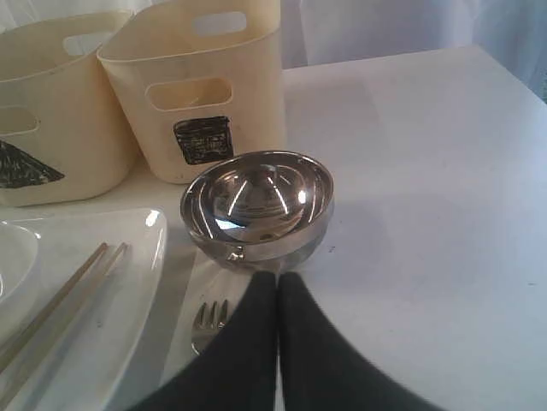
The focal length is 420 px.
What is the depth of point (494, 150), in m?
0.456
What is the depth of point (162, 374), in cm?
29.6
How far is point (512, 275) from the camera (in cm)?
32.3
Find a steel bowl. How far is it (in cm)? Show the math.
Location: (257, 205)
Edges: (180, 210), (332, 210)
Size in pixels = 332 - 180 = 152 px
Actual size ~ 12.1 cm
Depth = focal length * actual size / size in pixels = 420 * 12.1 / 152 = 33.4 cm
